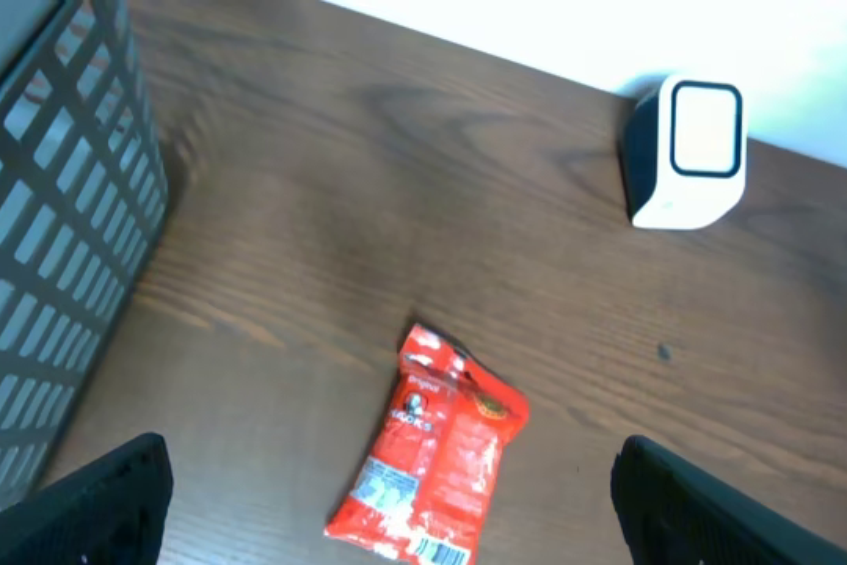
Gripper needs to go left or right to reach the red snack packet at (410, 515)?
right

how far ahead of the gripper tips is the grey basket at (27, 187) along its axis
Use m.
0.126 m

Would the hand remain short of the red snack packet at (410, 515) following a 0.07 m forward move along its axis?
yep

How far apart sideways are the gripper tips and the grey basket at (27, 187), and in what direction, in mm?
143 mm left

